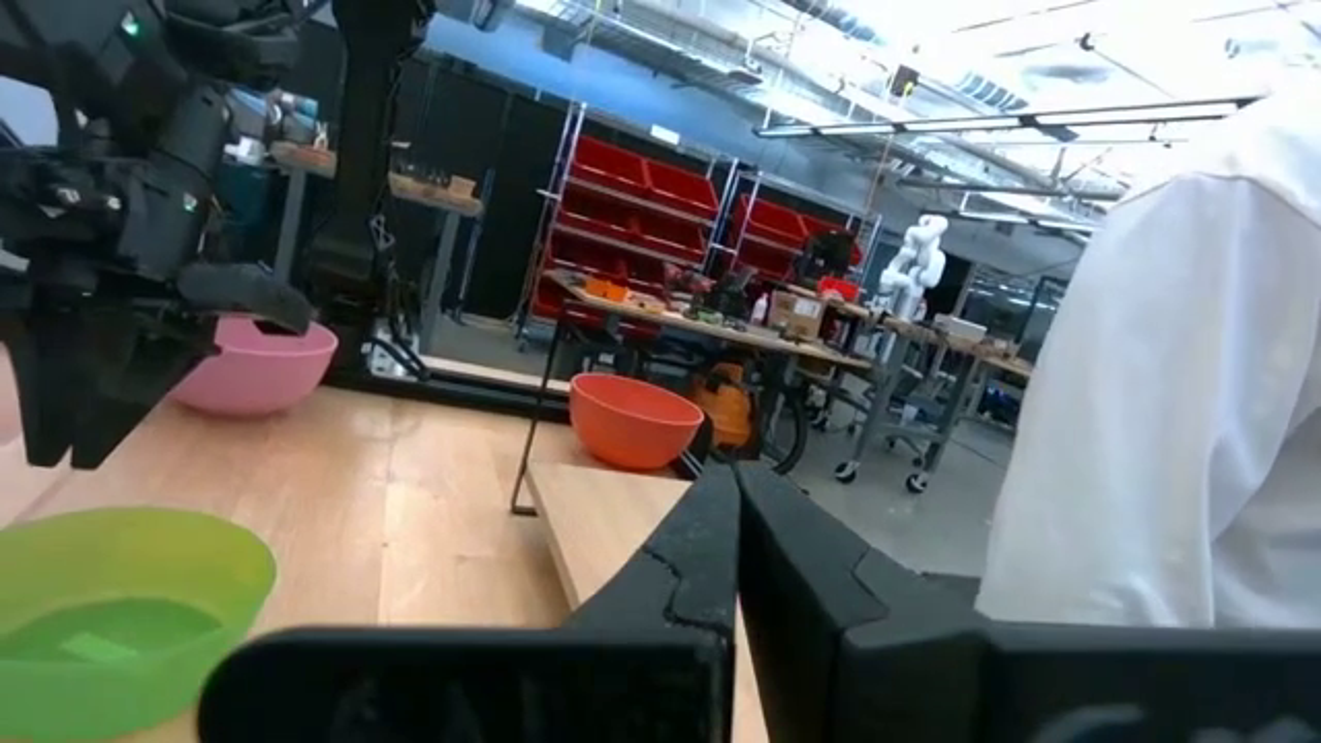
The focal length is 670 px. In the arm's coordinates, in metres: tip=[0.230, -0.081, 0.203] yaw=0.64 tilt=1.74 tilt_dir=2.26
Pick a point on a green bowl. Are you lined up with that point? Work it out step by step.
Green bowl: at (135, 585)
Spot straight below the gripper: below the image
Gap right in the image ~ -0.235 m
Gap up in the image ~ 0.211 m
Image right, in the arm's axes = (cos(yaw), sin(yaw)) = (cos(0.64), sin(0.64)) = (0.802, 0.597)
Image up, in the arm's axes = (-sin(yaw), cos(yaw)) = (-0.597, 0.802)
Move = gap right * image right + gap up * image up = -0.235 * (0.802, 0.597) + 0.211 * (-0.597, 0.802) = (-0.314, 0.029) m
New position = tip + move = (0.230, -0.081) + (-0.314, 0.029) = (-0.084, -0.052) m
Distance to move = sqrt((-0.314)**2 + 0.029**2) = 0.315 m
Lined up (within 0.02 m)? 0.315 >= 0.02, so no
